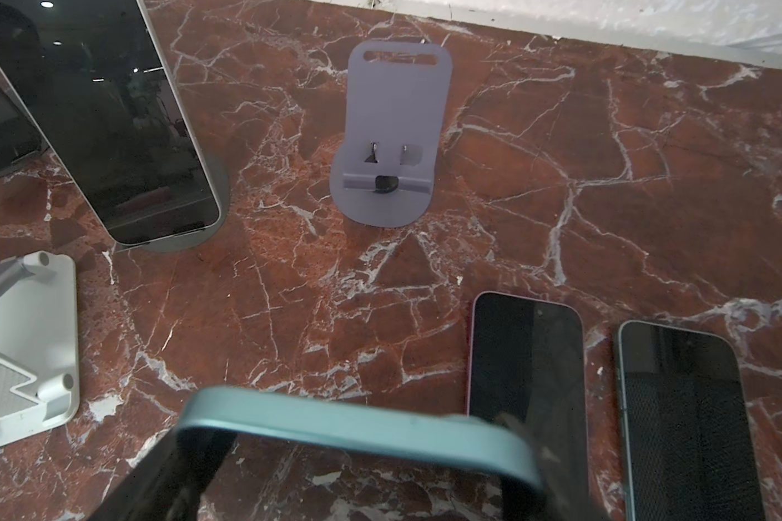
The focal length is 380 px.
Query: If a sensor reports each object's distance from the lens in meters, which reading would be higher, the silver-edged phone @ (89, 94) or the teal-edged phone @ (343, 426)?
Result: The silver-edged phone.
Query: If the two were slid sideways, each keeping its distance from the camera, until they overlapped in the picture, which of the silver-edged phone @ (89, 94) or the teal-edged phone @ (343, 426) would be on top?
Result: The teal-edged phone.
Query: A vertical partition drawn in the image halfway between the teal-edged phone @ (343, 426) and the silver-edged phone @ (89, 94) splits the picture in two. Which part holds the silver-edged phone @ (89, 94): left or right?
Result: Left.
Query: Would a line sliding down from the top of the photo reach the teal-edged phone @ (343, 426) before the silver-edged phone @ (89, 94)?
Result: No.
Query: For an observer opposite the camera and looking at it, does the teal-edged phone @ (343, 426) appear to the left of the silver-edged phone @ (89, 94)?
Result: Yes.
